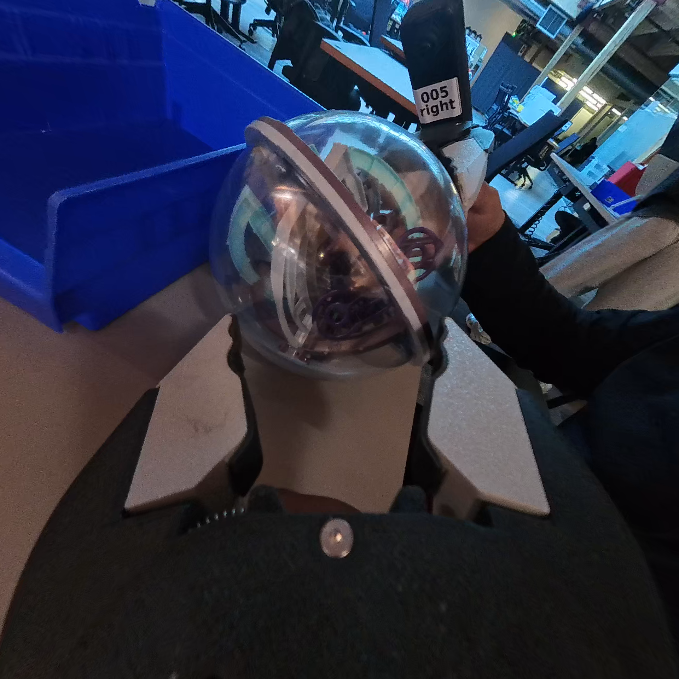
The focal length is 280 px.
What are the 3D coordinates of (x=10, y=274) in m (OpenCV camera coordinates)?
(-0.151, -0.030, 0.131)

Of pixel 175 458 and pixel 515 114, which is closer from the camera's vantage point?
pixel 175 458

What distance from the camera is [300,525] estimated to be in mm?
51

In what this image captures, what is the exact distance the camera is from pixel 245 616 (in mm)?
41

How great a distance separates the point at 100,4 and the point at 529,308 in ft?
1.70

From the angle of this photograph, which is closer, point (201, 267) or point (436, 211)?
point (436, 211)

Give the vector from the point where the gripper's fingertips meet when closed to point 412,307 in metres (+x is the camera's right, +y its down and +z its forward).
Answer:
(0.028, 0.003, -0.044)

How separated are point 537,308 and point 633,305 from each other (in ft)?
3.57

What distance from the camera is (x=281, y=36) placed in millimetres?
1613

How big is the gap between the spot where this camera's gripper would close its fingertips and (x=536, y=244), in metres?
3.78

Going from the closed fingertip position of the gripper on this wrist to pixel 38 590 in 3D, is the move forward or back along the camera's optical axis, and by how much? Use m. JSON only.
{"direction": "back", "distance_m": 0.105}

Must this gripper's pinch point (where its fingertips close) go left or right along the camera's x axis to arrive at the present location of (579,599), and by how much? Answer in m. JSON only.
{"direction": "right", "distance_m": 0.039}

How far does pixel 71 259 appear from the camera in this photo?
0.12 metres

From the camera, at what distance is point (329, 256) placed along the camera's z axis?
0.12 m

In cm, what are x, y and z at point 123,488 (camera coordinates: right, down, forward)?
(-4.6, 3.2, 6.1)

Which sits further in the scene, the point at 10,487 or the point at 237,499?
the point at 10,487

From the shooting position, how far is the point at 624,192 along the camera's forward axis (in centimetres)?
203.0

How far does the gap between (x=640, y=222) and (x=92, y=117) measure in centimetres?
159.4

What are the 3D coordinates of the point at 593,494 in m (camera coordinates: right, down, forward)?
(0.054, 0.033, 0.060)

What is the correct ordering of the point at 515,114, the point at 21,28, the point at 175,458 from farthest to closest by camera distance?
1. the point at 515,114
2. the point at 21,28
3. the point at 175,458

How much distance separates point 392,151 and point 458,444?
124mm

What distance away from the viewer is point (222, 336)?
4.31 inches

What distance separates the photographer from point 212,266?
0.14 meters

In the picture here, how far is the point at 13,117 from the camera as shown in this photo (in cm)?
22.9

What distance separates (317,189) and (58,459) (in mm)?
175

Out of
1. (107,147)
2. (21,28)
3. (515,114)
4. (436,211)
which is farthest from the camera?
(515,114)

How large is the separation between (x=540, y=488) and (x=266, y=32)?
5470 mm
